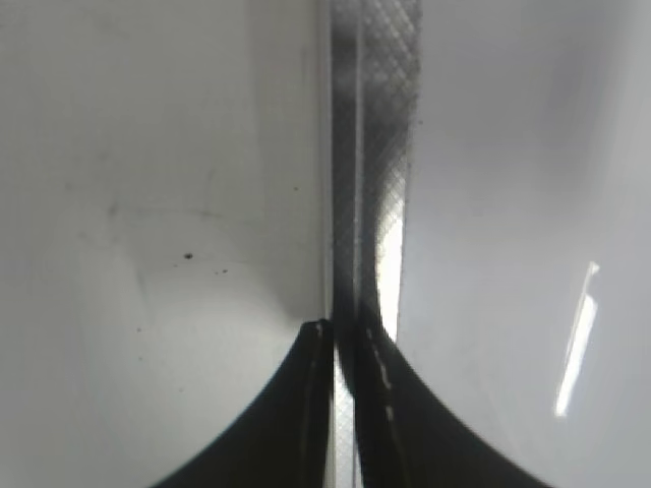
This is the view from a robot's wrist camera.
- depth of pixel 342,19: 8.9 cm.
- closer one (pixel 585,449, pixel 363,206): Pixel 363,206.
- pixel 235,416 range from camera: 13.8 cm.
